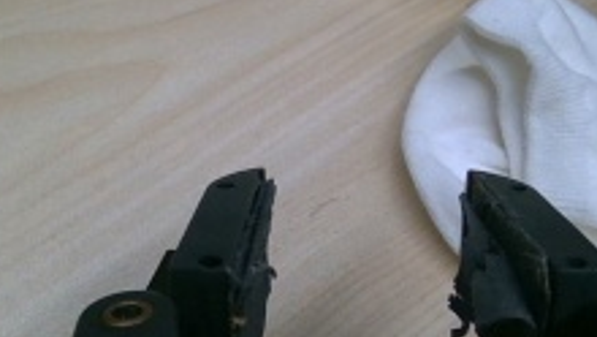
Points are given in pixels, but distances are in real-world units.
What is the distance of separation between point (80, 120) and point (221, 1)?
0.194ft

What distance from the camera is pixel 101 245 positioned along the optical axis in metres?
0.13

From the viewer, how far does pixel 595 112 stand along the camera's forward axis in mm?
156

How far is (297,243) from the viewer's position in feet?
0.46

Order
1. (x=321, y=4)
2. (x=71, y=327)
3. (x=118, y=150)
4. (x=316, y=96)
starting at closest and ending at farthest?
(x=71, y=327) < (x=118, y=150) < (x=316, y=96) < (x=321, y=4)

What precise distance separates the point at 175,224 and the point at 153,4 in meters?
0.07

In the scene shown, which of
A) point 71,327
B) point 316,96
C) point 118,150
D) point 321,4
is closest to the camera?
point 71,327

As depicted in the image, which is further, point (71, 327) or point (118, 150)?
point (118, 150)

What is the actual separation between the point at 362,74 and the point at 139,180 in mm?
72

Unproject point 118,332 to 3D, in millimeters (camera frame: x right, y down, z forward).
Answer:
(-20, 18, 65)

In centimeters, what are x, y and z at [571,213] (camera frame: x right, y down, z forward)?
(6.8, 1.1, 14.5)

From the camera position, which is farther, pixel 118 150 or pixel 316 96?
pixel 316 96

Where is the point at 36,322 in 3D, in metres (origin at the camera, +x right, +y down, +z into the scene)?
(-0.054, 0.032, 0.121)

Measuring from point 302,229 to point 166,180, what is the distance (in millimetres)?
35

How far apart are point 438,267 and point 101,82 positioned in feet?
0.33

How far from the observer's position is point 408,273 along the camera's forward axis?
0.465 ft

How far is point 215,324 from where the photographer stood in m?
0.07

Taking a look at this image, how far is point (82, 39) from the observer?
16.4 cm

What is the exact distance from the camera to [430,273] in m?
0.14

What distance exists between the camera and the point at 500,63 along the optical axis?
0.521 feet

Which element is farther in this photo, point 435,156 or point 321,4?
point 321,4

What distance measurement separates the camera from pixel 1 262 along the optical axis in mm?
127

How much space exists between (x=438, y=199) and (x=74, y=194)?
89 mm
